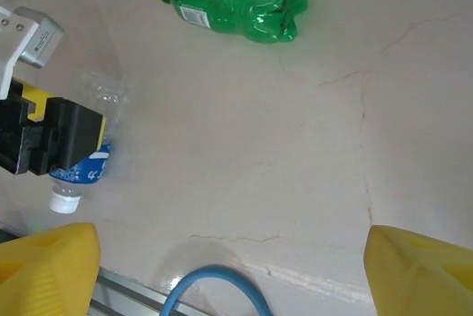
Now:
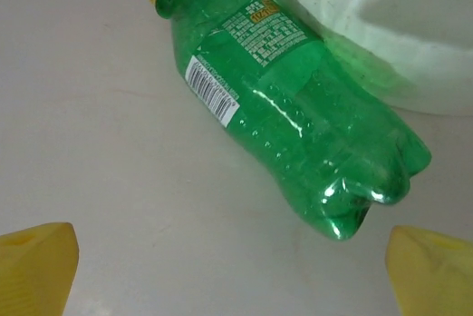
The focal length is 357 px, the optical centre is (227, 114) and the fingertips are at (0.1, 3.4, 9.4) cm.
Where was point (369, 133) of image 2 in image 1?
out of view
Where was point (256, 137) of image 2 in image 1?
[220, 20]
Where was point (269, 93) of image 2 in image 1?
out of view
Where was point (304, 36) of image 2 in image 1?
out of view
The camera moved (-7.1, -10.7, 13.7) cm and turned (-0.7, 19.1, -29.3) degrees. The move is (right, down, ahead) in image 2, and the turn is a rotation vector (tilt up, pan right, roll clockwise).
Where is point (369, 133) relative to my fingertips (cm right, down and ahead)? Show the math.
Match in image 1: out of view, so can't triangulate
Depth by eye ≈ 13.7 cm
Right of the camera = (x - centre x) · depth / focal length = (369 - 227) · 13.7 / 357 = 5.4 cm
Down from the camera = (y - centre y) · depth / focal length = (133 - 114) · 13.7 / 357 = 0.7 cm
From the fingertips = (right, down, depth) - fingertips = (5.4, 0.7, 13.7) - (0.1, 3.4, 9.4) = (5.3, -2.7, 4.3) cm
Would closing now pinch that exact spot? no
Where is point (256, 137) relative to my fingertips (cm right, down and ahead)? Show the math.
Match in image 1: (220, 20)
Lens distortion: small
With the camera's turn undone = (220, 20) rotated by (0.7, -19.1, 29.3) degrees = (153, -10)
Parallax in y = -10 - 137 = -147 px
Pixels from centre = -10 - 114 = -124 px
Depth = (focal length · move down - pixels from centre · move ahead) / parallax = (357 · (-10.7) - (-124) · 13.7) / (-147) = (-3819.9 - (-1698.8)) / (-147) = -2121.1 / (-147) = 14.4 cm
Right of the camera = (x - centre x) · depth / focal length = (256 - 227) · 14.4 / 357 = 1.2 cm
Down from the camera = (y - centre y) · depth / focal length = (137 - 114) · 14.4 / 357 = 0.9 cm
From the fingertips = (right, down, depth) - fingertips = (1.2, 0.9, 14.4) - (0.1, 3.4, 9.4) = (1.1, -2.5, 5.0) cm
Would closing now pinch that exact spot? no
